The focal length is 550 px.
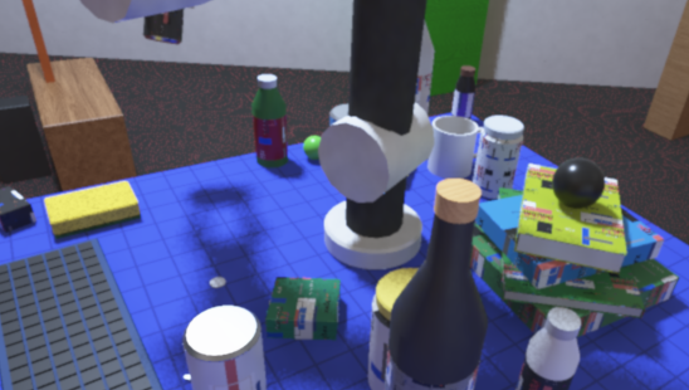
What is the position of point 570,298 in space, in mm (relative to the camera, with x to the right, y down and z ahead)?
(269, 124, 627)

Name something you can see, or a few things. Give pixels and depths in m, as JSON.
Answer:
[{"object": "bottle", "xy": [434, 350], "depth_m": 0.389}, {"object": "keyboard", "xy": [72, 374], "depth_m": 0.587}, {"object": "ball", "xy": [578, 183], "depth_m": 0.646}, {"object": "box", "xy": [8, 209], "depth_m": 0.813}]

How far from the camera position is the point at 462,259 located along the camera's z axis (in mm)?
374

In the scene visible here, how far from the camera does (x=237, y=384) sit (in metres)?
0.491

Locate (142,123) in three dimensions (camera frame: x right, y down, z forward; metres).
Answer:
(-0.959, -0.338, 2.773)

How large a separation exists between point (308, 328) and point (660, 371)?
0.415 meters

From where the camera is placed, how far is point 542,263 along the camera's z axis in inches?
24.99

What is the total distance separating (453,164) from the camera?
95.2cm

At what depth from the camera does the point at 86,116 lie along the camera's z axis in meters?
2.119

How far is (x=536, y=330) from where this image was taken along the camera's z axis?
646mm

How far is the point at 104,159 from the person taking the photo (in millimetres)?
2192

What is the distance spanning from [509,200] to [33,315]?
0.602 meters

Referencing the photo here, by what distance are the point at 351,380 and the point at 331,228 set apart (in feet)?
0.787

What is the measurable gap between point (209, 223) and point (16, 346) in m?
0.293

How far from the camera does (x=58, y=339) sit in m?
0.628
